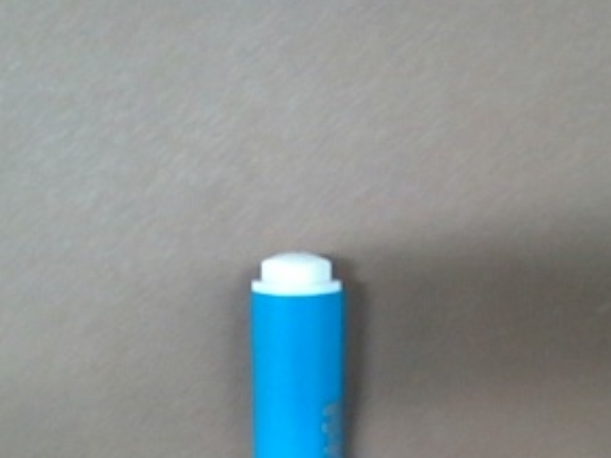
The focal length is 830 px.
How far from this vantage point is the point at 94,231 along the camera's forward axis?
15.7cm

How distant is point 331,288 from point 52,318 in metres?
0.056

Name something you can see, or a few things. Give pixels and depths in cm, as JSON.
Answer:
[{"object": "blue marker", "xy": [299, 437], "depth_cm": 13.8}]

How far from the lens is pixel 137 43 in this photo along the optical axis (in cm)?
15.5

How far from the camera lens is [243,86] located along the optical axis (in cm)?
15.2

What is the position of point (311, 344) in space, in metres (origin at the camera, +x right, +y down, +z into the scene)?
(0.001, 0.019, 0.138)

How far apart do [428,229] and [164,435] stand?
6.3 centimetres

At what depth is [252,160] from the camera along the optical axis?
152mm

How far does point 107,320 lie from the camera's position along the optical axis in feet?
0.514

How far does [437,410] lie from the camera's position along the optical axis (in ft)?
0.481

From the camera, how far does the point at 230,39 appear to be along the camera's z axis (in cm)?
15.2

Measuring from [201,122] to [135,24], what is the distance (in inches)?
0.82

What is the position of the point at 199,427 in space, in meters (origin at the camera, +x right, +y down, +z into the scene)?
(-0.020, 0.037, 0.154)

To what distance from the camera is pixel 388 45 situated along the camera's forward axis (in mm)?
148

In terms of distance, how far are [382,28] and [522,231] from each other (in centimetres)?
4.3
